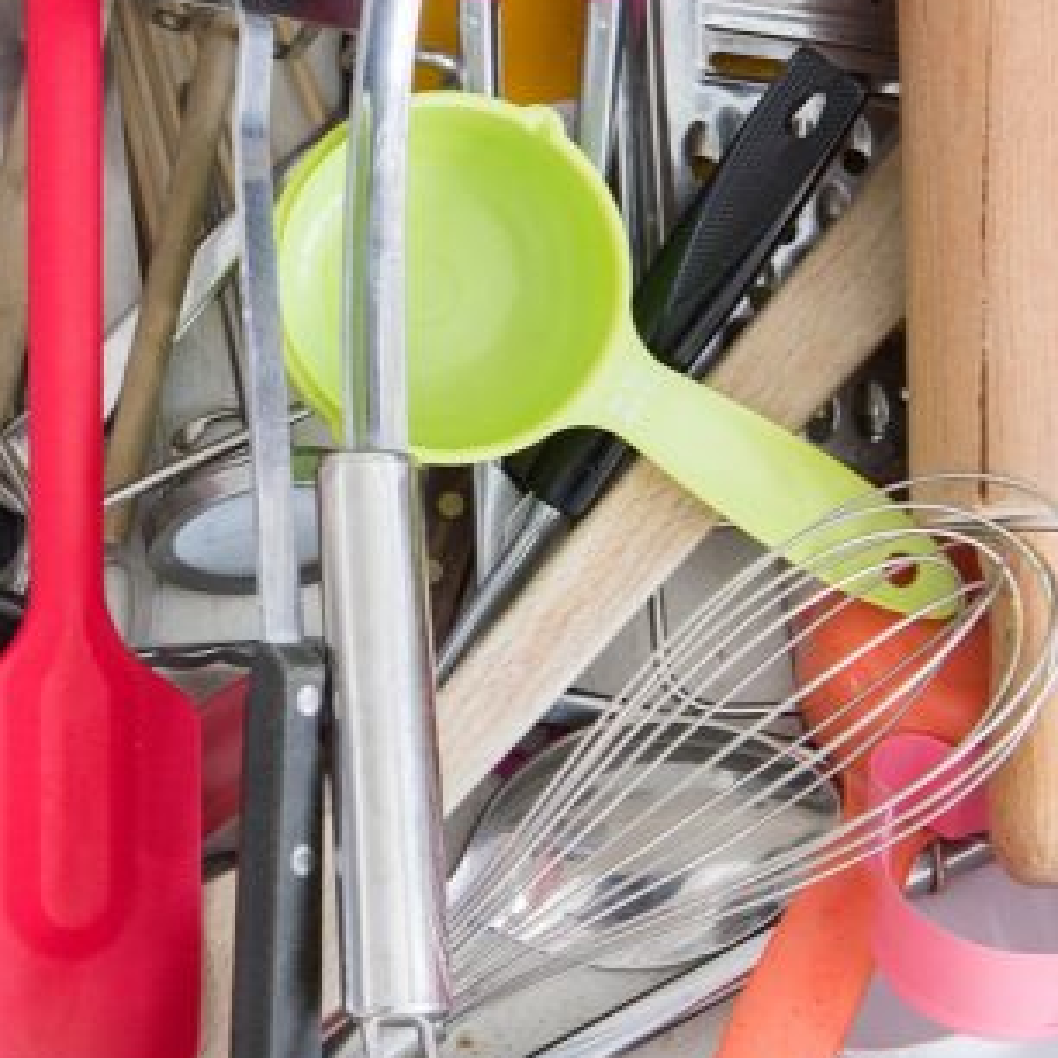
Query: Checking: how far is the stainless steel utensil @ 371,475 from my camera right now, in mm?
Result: About 710 millimetres.
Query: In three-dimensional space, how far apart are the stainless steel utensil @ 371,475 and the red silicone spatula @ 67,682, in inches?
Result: About 4.4 inches.
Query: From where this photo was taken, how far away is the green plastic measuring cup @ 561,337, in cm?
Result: About 79.0 centimetres.
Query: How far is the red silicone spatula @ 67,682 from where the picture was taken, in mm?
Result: About 789 millimetres.
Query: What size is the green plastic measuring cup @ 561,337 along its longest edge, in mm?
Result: About 162 millimetres.
